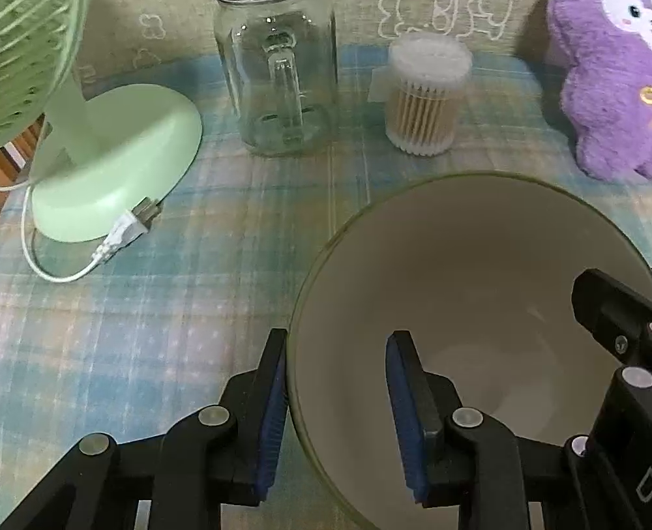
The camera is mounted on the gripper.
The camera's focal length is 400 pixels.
What distance separates the tub at (425, 98) from the camera in centimetres? Roughly is fine. Write numbers in words. twenty-three centimetres
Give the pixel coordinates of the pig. no pig visible
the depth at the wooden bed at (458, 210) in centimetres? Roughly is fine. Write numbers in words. not in frame
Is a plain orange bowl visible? nope
Give the pixel coordinates of a purple plush. (627, 55)
